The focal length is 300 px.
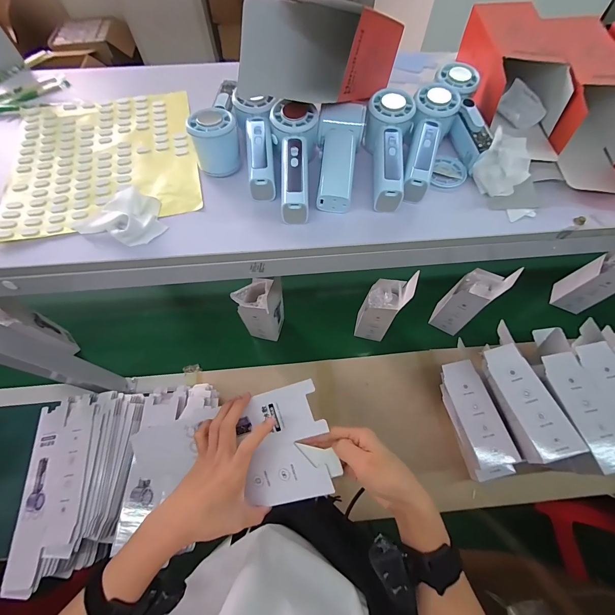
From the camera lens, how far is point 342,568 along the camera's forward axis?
1.345ft

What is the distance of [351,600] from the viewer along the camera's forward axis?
0.37 m

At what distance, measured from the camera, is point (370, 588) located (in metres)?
0.39

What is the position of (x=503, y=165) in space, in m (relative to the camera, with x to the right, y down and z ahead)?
(0.241, -0.174, 0.376)

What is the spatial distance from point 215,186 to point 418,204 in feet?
0.86

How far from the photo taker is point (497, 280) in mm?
662

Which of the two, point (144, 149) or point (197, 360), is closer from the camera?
point (144, 149)

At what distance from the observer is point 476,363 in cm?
65.3

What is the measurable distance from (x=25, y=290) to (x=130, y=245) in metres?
0.16

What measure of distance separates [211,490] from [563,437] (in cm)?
53.6

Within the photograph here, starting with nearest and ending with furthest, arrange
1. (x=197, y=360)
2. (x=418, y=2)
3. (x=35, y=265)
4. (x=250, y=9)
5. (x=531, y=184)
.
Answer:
(x=250, y=9)
(x=35, y=265)
(x=531, y=184)
(x=197, y=360)
(x=418, y=2)

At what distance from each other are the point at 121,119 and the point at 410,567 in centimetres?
69.3

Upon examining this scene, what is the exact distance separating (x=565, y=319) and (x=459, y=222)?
0.67 meters

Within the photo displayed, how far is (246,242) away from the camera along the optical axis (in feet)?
1.31

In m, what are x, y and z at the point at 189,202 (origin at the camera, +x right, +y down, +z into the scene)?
(-0.148, -0.132, 0.381)

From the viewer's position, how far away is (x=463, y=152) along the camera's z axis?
0.40m

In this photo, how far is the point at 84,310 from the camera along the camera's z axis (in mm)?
779

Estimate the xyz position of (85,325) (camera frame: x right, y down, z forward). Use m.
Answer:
(-0.572, 0.045, 0.786)

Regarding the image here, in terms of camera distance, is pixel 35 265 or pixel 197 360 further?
pixel 197 360

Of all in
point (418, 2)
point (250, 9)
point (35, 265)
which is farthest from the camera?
point (418, 2)

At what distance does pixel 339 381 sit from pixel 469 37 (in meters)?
0.68

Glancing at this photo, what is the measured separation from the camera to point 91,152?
42.1cm

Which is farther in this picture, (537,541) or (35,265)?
(537,541)
